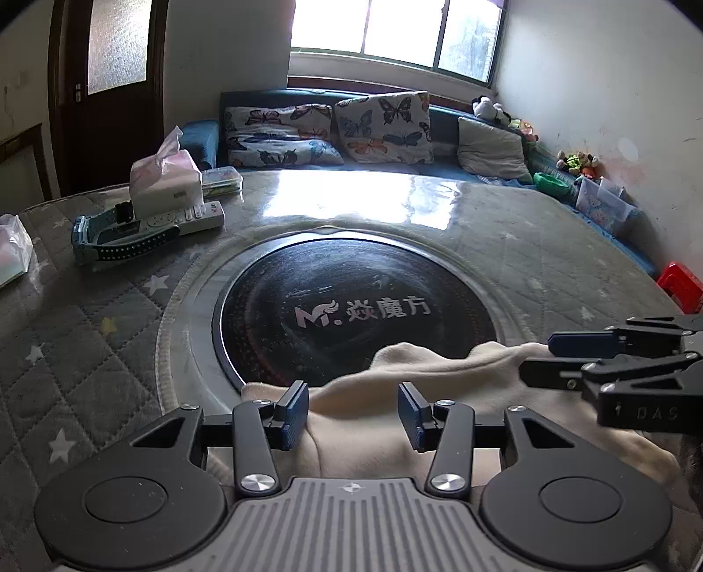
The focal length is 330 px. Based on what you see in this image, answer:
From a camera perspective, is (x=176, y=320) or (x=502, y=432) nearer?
(x=502, y=432)

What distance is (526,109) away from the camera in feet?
7.319

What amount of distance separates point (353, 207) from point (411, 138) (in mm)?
1704

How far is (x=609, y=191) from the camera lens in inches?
59.72

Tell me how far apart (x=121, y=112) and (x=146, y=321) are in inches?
89.44

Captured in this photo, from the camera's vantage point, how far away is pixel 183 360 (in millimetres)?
199

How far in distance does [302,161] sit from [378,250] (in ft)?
4.484

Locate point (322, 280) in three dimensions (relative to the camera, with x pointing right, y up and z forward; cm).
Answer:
(-2.8, 2.6, 28.8)

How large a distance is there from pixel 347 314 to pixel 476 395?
0.119 m

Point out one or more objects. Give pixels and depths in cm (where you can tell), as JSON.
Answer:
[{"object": "cream garment", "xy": [395, 422]}, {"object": "round table", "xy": [548, 247], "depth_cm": 42.5}, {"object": "dark hotplate", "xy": [351, 307], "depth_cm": 26.7}]

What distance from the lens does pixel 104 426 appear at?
146 mm

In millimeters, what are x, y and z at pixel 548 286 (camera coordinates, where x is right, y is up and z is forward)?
(226, 27, 333)

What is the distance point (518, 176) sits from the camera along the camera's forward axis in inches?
76.43

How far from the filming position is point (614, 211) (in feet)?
4.895

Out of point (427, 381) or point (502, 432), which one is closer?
point (502, 432)

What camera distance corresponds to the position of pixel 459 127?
1.937m

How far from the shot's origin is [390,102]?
5.479 ft

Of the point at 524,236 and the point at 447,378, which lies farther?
the point at 524,236
